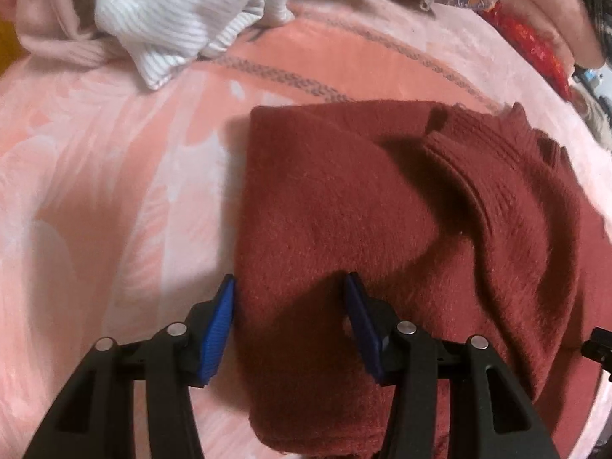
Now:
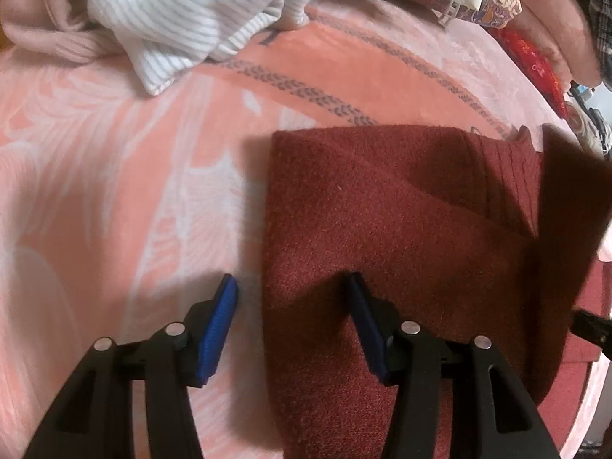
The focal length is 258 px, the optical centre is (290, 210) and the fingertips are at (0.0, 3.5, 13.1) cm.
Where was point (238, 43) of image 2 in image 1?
[225, 41]
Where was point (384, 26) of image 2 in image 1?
[368, 16]
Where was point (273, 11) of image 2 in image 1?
[255, 10]
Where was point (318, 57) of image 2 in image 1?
[300, 48]
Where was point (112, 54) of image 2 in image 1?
[119, 58]
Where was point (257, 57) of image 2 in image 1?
[244, 52]
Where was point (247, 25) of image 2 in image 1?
[231, 24]
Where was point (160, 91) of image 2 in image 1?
[159, 86]
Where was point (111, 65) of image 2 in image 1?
[118, 67]
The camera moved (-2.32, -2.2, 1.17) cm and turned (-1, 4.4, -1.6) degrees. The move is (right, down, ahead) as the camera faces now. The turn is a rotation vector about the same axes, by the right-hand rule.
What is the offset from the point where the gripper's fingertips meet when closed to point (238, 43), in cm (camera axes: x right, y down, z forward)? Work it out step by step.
Same point in image 1: (225, 41)
Lens distortion: too large to triangulate
Estimated depth ≈ 14.8 cm
Right of the camera ≈ -3.6 cm
Down from the camera ≈ -11.5 cm
From the fingertips = (right, down, depth) - fingertips = (-3.6, -11.5, 14.8) - (0.0, 3.5, 13.1) = (-3.6, -15.0, 1.7) cm
Between the fingers? no
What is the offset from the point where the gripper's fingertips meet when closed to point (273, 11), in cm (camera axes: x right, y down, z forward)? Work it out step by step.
Same point in image 1: (255, 10)
Lens distortion: too large to triangulate
Estimated depth ≈ 14.4 cm
Right of the camera ≈ -1.2 cm
Down from the camera ≈ -14.3 cm
From the fingertips = (right, down, depth) - fingertips = (-1.2, -14.3, 14.4) - (0.0, 3.5, 13.1) = (-1.2, -17.8, 1.3) cm
Between the fingers? no
